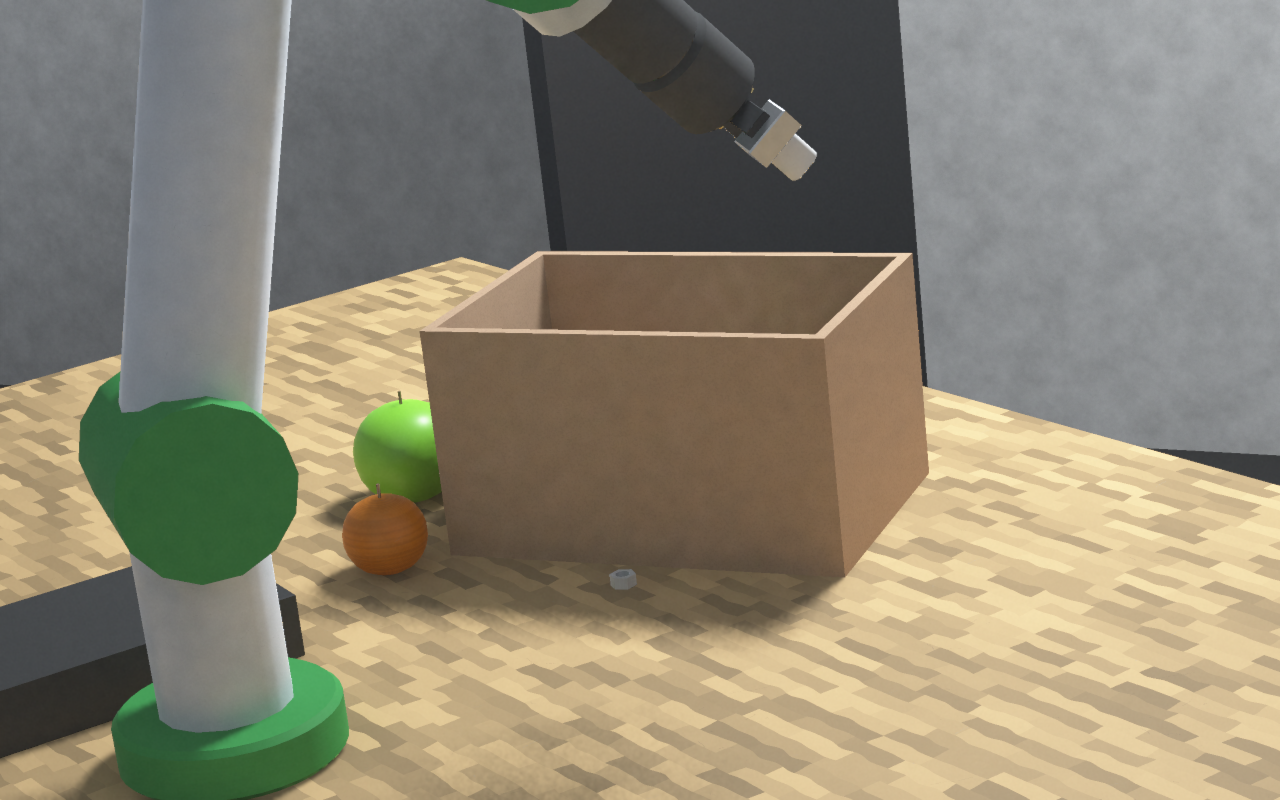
- The spot at x=222, y=43 vs the nut @ x=623, y=579: is the first one nearer the camera? True or false?
- True
- What's the distance to the spot at x=122, y=577 from the camera position? Measure in metres. Round it. Reply in plain English.
- The distance between the lens and the spot at x=122, y=577 is 1.8 m.
- The spot at x=862, y=21 is how far from the camera? Measure in metres. Round it. Reply in plain English.
- The depth at the spot at x=862, y=21 is 3.2 m.
- Estimate the distance between the camera and the spot at x=820, y=494. Measure in metres. Round it. Reply in plain English.
- In camera coordinates, the spot at x=820, y=494 has a depth of 1.8 m.
- Checking: how far is the spot at x=783, y=707 from my camera right now? Measure in metres. Round it. Reply in plain English.
- Judging by eye, the spot at x=783, y=707 is 1.6 m from the camera.
- quick q: the spot at x=210, y=310 farther from cam than the spot at x=502, y=554? True or false?
- False
